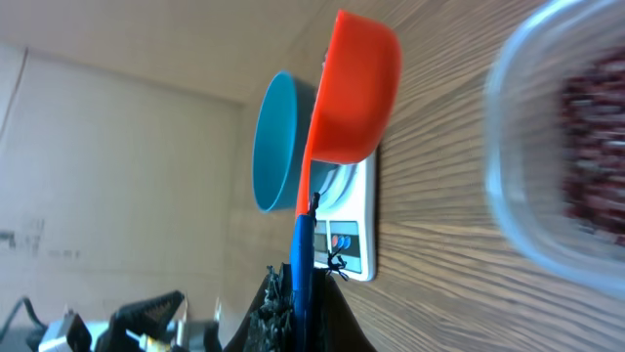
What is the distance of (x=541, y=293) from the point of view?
0.616 feet

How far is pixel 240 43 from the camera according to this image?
0.72 metres

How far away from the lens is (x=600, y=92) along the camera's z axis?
144 mm

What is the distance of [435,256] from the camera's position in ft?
0.87

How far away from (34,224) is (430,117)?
106.6 cm

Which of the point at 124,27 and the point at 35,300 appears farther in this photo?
the point at 35,300

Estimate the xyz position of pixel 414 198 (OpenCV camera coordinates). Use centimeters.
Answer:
(9.8, 2.2, 29.6)

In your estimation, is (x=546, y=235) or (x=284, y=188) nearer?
(x=546, y=235)

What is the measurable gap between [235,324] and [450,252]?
0.75 meters

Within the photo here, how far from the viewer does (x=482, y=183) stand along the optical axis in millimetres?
233

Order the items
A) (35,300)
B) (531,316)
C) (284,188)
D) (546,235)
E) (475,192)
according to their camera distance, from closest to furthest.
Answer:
(546,235)
(531,316)
(475,192)
(284,188)
(35,300)

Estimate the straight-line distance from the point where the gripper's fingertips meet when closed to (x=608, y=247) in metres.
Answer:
0.13

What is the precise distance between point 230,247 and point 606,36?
0.99 meters

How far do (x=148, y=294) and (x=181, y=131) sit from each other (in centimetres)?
53.6

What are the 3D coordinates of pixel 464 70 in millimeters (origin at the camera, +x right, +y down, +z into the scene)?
(129, -86, 263)

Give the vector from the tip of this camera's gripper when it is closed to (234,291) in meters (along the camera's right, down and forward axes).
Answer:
(-0.212, 0.297, 0.801)

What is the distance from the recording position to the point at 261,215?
2.437 feet

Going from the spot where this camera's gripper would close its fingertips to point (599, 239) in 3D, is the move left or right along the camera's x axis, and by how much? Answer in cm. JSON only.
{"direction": "right", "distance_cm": 12.6}

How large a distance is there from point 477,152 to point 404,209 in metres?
0.09

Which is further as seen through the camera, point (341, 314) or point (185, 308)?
point (185, 308)

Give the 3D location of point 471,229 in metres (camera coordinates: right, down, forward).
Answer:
(0.121, 0.041, 0.238)

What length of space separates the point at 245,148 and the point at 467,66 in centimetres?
80.1

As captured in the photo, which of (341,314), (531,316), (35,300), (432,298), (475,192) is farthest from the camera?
(35,300)

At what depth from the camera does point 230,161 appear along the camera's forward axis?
113.3 cm

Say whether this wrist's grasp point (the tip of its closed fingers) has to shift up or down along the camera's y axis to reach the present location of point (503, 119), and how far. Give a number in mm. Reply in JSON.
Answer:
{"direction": "up", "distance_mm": 60}

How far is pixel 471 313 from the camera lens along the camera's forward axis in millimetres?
228

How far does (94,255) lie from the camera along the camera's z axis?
0.94 metres
